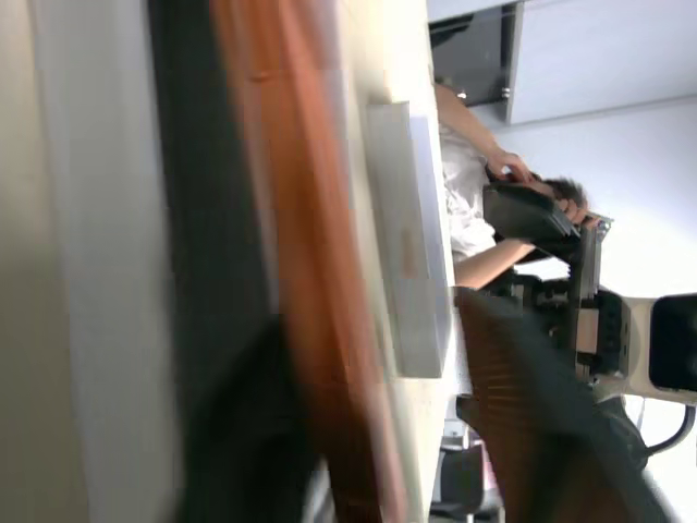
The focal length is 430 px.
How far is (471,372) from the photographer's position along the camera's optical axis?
0.080m

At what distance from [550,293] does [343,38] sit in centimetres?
17.8

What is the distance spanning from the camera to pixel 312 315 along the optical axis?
0.060m

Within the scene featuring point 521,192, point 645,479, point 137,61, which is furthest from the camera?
point 521,192

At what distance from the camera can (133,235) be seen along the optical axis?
76 millimetres

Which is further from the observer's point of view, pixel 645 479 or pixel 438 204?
pixel 438 204

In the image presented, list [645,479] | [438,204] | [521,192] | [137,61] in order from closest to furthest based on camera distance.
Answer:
1. [645,479]
2. [137,61]
3. [438,204]
4. [521,192]

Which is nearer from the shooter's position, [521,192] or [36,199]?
[36,199]

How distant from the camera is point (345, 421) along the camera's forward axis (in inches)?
2.41

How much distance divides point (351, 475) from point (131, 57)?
8.0 cm

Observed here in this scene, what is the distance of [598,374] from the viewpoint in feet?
0.622

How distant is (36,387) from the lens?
0.064m

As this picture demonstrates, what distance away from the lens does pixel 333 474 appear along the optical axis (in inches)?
2.50

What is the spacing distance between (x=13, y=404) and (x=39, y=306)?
0.015 metres

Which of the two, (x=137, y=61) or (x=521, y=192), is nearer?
(x=137, y=61)

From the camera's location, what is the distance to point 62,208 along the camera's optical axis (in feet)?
0.227

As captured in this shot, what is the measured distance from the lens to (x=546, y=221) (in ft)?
0.609

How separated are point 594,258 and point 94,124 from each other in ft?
0.676

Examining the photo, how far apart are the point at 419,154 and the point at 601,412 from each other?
0.077m

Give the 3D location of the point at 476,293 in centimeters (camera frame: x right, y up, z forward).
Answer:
(3.1, -0.7, 10.3)

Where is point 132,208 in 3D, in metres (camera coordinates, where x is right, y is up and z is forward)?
(-0.038, 0.010, 0.076)

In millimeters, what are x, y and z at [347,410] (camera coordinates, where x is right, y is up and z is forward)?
(0, -21, 61)

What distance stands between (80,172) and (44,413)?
0.039 metres
